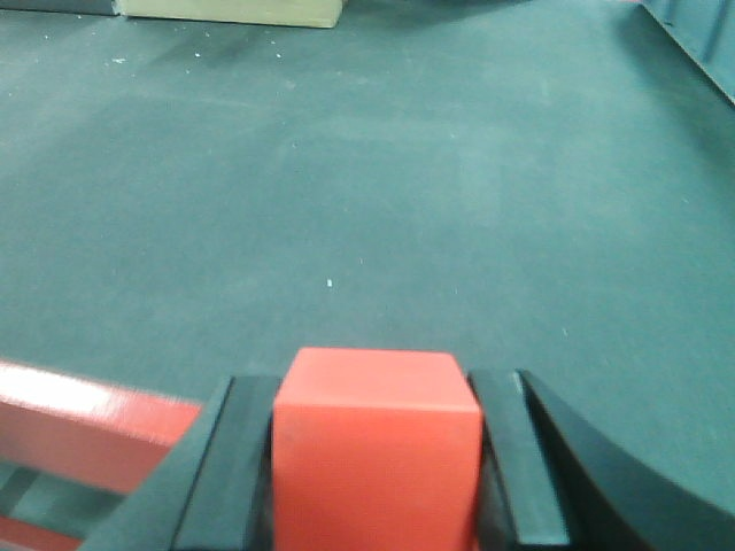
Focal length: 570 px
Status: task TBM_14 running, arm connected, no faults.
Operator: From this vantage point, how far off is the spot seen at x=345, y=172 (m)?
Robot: 0.696
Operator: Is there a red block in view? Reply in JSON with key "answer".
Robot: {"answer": "yes"}
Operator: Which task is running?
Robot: The running task is TBM_14.
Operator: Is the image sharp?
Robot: No, the image looks soft and slightly blurry, especially close to the camera.
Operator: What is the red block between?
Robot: The red block is between the two dark gripper fingers.
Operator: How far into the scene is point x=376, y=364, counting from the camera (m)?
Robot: 0.113
